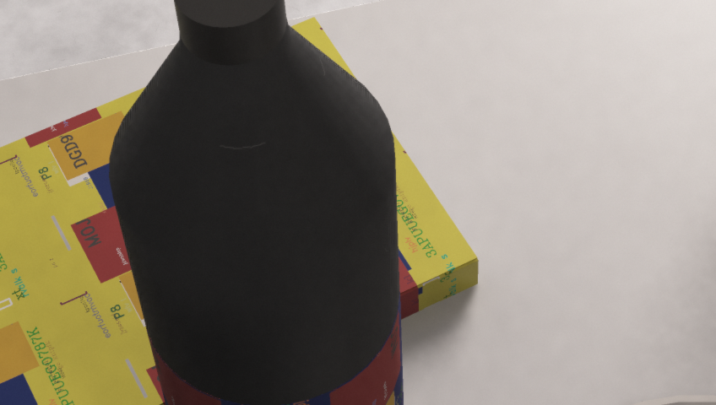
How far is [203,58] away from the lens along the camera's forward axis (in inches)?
19.47

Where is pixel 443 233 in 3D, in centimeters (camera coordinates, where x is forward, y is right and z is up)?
(79.1, 3.8, -1.4)

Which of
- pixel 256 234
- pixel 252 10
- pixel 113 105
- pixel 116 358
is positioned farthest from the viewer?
pixel 113 105

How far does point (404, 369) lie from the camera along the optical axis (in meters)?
0.776

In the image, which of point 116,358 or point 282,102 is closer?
point 282,102

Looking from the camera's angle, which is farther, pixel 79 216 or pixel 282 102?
pixel 79 216

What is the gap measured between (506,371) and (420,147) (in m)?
0.126

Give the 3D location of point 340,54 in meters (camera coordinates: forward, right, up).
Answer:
(0.878, -0.008, 0.072)

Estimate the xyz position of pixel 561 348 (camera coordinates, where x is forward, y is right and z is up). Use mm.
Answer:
(779, 88, -63)

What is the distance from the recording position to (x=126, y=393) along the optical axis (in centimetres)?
75.1

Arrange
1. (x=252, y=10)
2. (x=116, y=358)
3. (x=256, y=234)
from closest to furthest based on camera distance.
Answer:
(x=252, y=10) < (x=256, y=234) < (x=116, y=358)

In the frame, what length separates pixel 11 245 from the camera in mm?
796

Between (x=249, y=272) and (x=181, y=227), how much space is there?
24 mm

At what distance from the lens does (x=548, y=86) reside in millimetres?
862

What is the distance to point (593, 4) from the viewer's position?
890 mm

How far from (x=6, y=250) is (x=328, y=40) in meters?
0.183

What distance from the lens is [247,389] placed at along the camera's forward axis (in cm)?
58.4

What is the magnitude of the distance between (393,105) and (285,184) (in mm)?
346

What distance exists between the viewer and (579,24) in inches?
34.77

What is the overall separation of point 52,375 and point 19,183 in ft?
0.337

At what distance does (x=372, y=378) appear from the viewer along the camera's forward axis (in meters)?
0.610

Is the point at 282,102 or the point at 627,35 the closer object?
the point at 282,102

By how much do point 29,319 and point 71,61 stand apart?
1056mm
